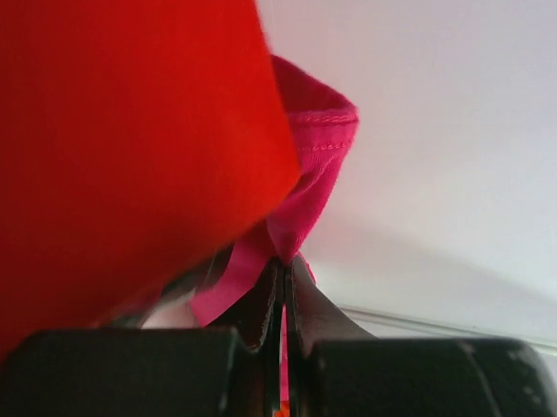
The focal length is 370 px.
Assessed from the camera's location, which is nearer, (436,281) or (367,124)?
(367,124)

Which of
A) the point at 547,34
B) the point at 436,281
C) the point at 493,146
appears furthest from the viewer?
the point at 436,281

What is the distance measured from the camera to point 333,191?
471 millimetres

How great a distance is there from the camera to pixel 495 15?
0.224 meters

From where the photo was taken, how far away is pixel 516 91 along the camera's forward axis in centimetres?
26.5

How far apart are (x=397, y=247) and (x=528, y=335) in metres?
0.449

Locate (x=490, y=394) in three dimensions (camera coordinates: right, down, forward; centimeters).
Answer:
(1.7, 1.5, 2.9)

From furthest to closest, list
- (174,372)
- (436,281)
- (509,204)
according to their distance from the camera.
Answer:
(436,281) → (509,204) → (174,372)

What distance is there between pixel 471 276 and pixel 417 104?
38.7cm

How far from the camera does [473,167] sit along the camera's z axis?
35.1 centimetres

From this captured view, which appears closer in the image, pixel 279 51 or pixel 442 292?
pixel 279 51

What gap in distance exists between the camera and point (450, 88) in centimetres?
28.1

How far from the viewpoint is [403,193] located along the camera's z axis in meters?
0.427

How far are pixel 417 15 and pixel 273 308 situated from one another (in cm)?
22.9

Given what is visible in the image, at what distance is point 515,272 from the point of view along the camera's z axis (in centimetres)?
52.0

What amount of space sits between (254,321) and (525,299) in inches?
26.59

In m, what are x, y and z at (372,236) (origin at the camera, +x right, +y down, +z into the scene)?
(0.141, 0.042, 0.555)

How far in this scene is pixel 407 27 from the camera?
24.8cm

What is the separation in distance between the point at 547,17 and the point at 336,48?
132 mm

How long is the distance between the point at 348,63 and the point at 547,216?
27.9 centimetres

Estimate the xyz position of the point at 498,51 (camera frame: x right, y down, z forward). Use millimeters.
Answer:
(147, -105, 243)

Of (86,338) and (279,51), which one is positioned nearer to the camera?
(86,338)

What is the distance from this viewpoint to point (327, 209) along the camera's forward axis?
51.9cm
